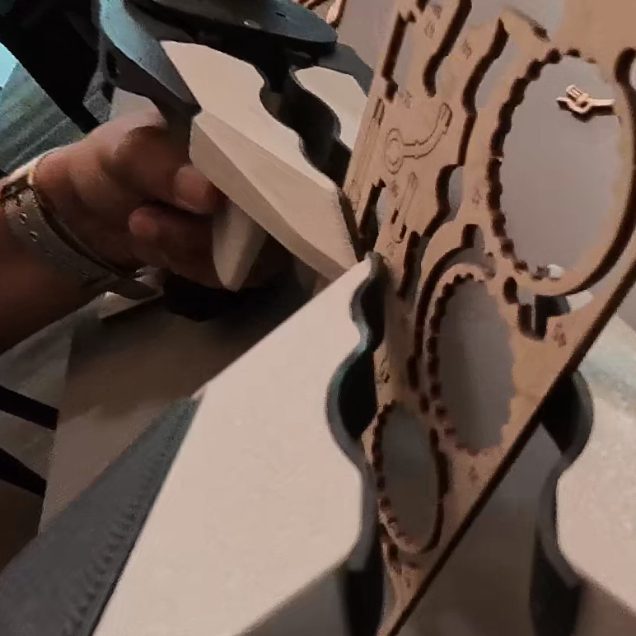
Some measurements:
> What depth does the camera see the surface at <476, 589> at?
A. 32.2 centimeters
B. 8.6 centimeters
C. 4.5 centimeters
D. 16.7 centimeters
D
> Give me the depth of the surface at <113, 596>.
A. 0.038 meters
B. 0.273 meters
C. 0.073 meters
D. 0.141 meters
C
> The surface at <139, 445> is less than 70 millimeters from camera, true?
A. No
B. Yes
A
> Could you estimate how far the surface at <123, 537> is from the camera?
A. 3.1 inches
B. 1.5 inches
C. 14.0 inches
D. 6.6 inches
A
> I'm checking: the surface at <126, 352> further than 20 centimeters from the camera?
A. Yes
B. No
A
